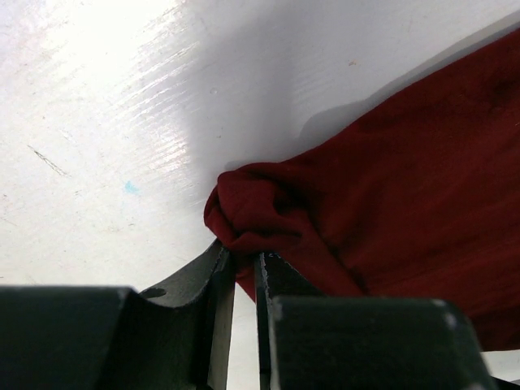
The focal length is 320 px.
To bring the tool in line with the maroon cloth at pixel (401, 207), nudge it right.
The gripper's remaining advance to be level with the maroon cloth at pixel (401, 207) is 16 mm.
